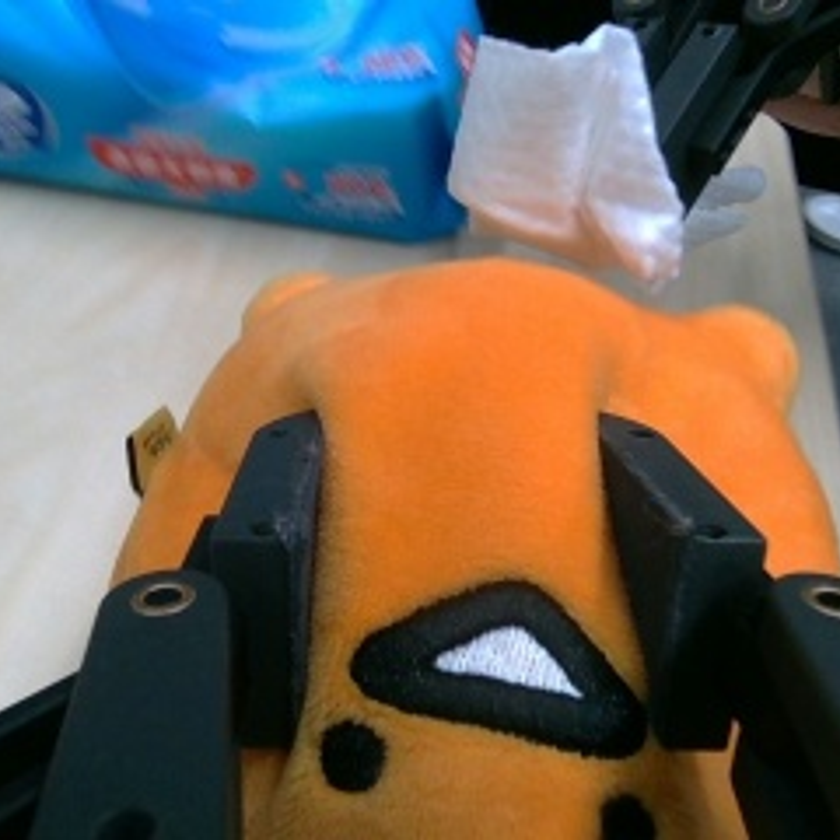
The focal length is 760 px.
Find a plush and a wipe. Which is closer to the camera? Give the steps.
Plush: pixel (460, 358), depth ≈ 10.2 cm
Wipe: pixel (558, 176), depth ≈ 13.0 cm
Depths: 10.2 < 13.0
Closer: plush
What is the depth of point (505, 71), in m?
0.13
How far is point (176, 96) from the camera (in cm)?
25.8
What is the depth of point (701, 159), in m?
0.14
